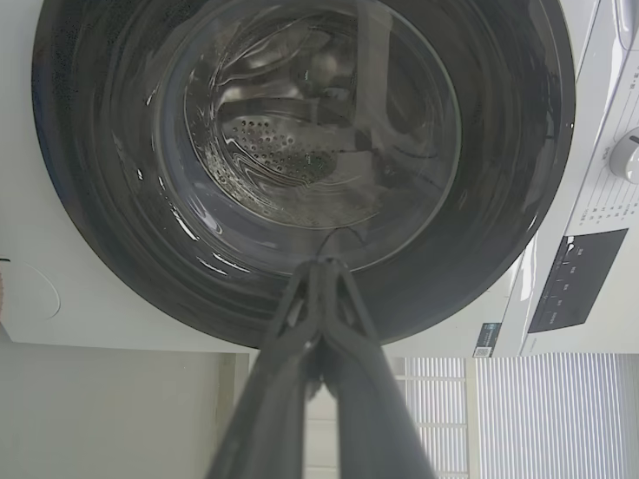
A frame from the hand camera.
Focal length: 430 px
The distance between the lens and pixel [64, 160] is 16 in.
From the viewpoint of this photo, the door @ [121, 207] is 17 in away.
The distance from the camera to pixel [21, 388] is 27 in.
